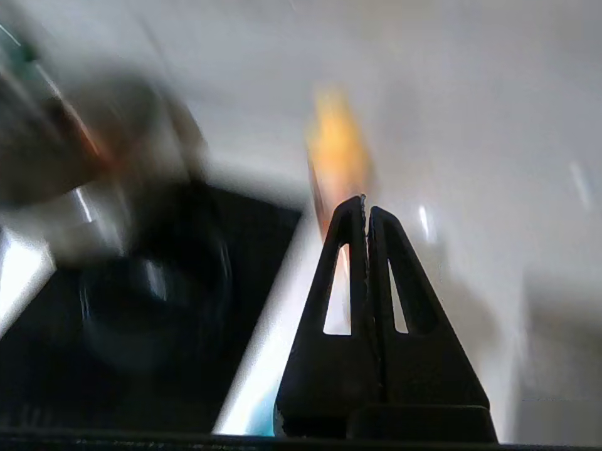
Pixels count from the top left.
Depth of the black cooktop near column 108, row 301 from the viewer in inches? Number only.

19.8

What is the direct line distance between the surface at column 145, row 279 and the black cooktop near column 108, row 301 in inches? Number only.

1.9

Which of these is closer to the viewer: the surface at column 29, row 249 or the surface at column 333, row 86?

surface at column 333, row 86

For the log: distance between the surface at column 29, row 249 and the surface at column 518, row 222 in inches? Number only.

25.4

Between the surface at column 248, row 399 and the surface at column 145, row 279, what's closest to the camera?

surface at column 248, row 399

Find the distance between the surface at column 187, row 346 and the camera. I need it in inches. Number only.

18.3

